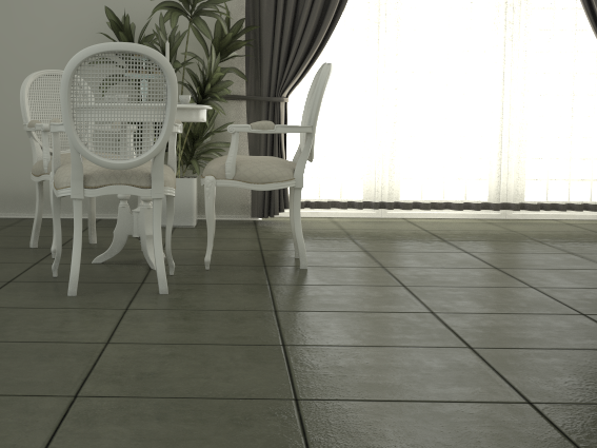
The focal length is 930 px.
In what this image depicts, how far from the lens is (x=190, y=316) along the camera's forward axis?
3.52 metres

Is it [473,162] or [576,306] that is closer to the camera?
[576,306]

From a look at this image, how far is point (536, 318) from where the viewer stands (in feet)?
12.0

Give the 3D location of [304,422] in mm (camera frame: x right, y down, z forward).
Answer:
(14, 484, 2295)

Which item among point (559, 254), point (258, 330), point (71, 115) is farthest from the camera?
point (559, 254)

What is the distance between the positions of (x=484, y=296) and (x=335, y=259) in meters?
1.20

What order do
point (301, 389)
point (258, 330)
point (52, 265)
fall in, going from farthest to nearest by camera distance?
point (52, 265) > point (258, 330) > point (301, 389)

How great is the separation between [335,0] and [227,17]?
2.67 feet

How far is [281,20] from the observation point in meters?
6.89

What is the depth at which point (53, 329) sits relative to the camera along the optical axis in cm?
323

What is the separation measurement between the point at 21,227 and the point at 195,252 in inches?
70.9

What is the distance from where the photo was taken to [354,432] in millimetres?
2230

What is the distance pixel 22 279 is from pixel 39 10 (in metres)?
3.43

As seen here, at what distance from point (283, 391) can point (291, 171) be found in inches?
91.2

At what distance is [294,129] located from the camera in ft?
15.3

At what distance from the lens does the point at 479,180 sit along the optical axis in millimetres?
7278

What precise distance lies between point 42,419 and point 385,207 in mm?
5257

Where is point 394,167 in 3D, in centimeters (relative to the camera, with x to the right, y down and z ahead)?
(73, -44, 724)

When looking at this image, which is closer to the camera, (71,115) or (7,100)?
(71,115)

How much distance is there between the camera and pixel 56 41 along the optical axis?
7.05 metres

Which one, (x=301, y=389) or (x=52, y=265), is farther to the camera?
(x=52, y=265)

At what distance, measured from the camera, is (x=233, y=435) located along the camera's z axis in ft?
7.13

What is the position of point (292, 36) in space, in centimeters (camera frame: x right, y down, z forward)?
(-5, -141, 700)
